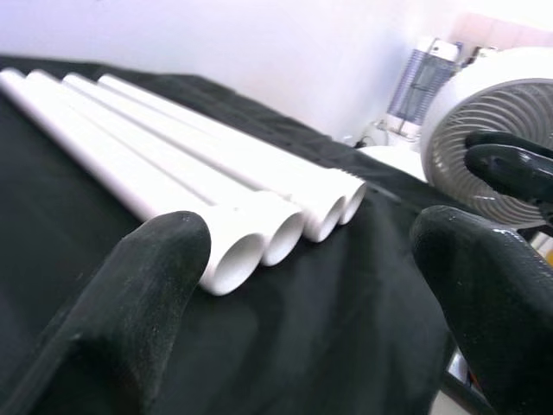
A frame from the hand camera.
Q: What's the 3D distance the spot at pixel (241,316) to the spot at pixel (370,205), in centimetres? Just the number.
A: 21.7
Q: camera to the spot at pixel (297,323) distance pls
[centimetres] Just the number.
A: 22.7
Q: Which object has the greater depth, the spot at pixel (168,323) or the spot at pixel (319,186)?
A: spot at pixel (319,186)
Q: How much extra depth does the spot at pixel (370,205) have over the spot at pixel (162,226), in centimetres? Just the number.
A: 30.6
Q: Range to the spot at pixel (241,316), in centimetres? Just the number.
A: 22.2
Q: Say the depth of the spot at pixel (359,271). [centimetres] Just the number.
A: 28.9
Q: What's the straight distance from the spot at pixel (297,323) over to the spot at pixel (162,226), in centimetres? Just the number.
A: 16.7
